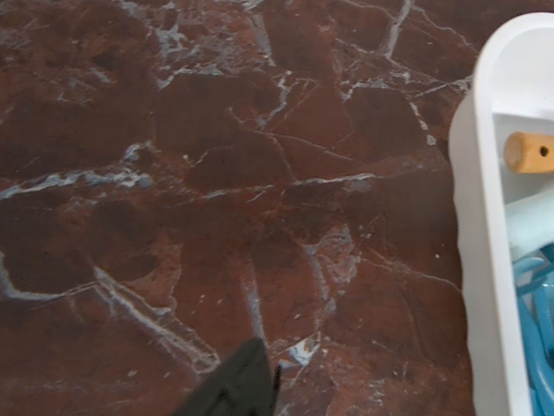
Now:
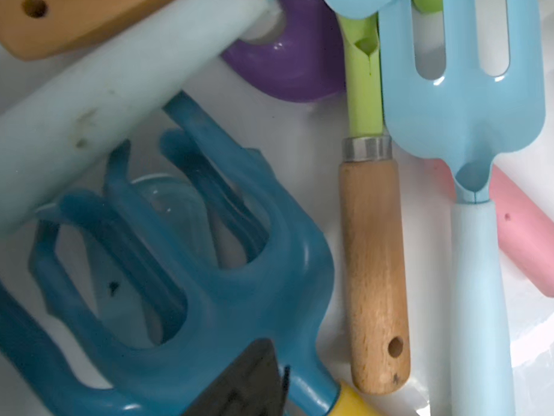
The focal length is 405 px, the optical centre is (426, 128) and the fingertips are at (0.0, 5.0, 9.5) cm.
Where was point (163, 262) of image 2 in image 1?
out of view
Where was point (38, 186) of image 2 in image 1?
[540, 245]
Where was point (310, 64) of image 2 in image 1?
out of view
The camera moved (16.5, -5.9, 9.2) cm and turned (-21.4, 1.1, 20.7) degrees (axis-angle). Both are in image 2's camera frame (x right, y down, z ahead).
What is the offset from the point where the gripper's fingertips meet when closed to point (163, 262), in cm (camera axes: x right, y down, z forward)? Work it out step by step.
Same point in image 1: out of view, so can't triangulate
Depth by eye ~ 12.8 cm
Right of the camera ~ -8.3 cm
Down from the camera ~ 4.0 cm
From the fingertips = (right, down, depth) - fingertips = (-8.3, 4.0, 12.8) - (0.0, 5.0, 9.5) = (-8.3, -1.0, 3.3) cm
Between the fingers? no
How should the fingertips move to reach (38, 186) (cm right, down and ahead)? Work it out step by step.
Same point in image 1: (540, 245)
Lens distortion: small
With the camera's turn undone = (540, 245) rotated by (21.4, -1.1, -20.7) degrees = (536, 48)
Parallax in x = 536 - 38 = 498 px
Pixels from centre = 536 - 426 = 110 px
Depth = (focal length * move right - pixels from centre * move ahead) / parallax = (405 * 16.5 - 110 * 9.2) / 498 = (6682.5 - 1012) / 498 = 5670.5 / 498 = 11.4 cm
Right of the camera ~ -11.0 cm
Down from the camera ~ 1.5 cm
From the fingertips = (right, down, depth) - fingertips = (-11.0, 1.5, 11.4) - (0.0, 5.0, 9.5) = (-11.0, -3.5, 1.9) cm
Between the fingers? no
